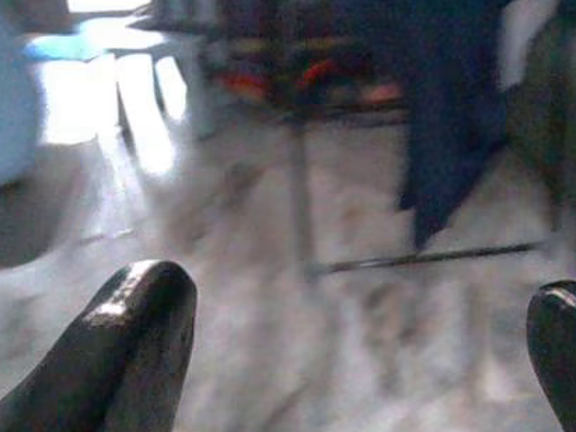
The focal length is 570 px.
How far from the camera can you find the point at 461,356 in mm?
960

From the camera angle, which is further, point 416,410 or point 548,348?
point 416,410

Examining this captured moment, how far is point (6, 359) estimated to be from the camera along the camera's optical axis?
999 millimetres

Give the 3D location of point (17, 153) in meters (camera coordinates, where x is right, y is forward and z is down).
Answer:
(-0.338, 0.747, -0.077)

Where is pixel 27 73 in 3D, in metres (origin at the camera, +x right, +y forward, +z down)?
(-0.318, 0.735, -0.173)

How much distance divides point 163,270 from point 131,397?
28 mm

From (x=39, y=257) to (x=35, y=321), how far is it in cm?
52.0

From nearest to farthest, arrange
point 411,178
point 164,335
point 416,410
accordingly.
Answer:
1. point 164,335
2. point 411,178
3. point 416,410

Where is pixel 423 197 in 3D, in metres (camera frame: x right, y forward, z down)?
(0.157, 0.652, -0.022)

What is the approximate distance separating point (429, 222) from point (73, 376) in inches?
25.43

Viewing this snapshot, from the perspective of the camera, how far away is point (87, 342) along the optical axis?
70mm

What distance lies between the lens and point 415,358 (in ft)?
3.15

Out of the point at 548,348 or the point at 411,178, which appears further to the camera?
the point at 411,178

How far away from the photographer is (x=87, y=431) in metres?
0.06

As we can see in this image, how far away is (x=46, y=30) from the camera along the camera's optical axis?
777mm

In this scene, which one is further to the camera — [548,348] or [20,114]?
[20,114]

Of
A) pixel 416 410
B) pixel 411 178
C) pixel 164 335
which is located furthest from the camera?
pixel 416 410

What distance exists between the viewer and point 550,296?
0.299ft

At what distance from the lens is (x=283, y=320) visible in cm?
105.6

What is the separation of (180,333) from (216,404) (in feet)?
2.85

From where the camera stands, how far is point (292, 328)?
1.03 m

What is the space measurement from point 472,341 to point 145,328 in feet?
3.29
